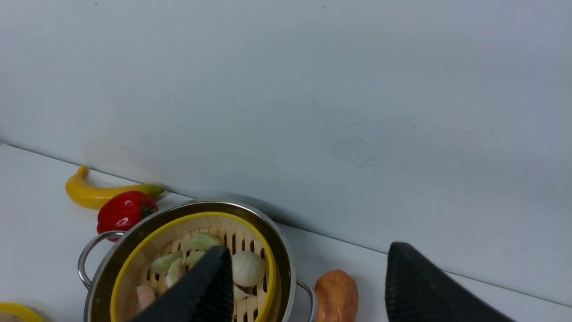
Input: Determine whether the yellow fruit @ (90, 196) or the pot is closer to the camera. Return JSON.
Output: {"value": "pot"}
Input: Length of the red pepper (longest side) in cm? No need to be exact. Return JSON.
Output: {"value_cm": 9}
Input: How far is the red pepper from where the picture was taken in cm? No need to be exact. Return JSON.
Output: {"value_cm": 63}
